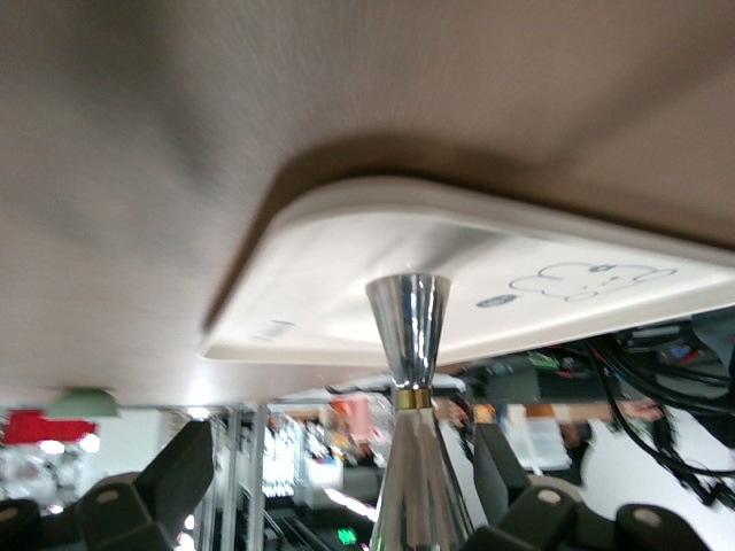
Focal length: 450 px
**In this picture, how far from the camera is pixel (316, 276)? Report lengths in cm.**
19.1 centimeters

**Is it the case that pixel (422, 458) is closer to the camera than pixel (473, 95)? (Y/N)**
N

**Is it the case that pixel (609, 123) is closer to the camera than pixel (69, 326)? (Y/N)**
Y

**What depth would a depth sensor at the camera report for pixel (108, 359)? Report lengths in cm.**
44.8 centimeters

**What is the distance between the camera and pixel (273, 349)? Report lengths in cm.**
38.3 centimeters

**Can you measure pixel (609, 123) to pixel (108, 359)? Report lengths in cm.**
48.7 centimeters

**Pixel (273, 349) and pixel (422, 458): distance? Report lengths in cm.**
22.1 centimeters

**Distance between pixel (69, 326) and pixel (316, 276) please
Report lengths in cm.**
20.5 centimeters

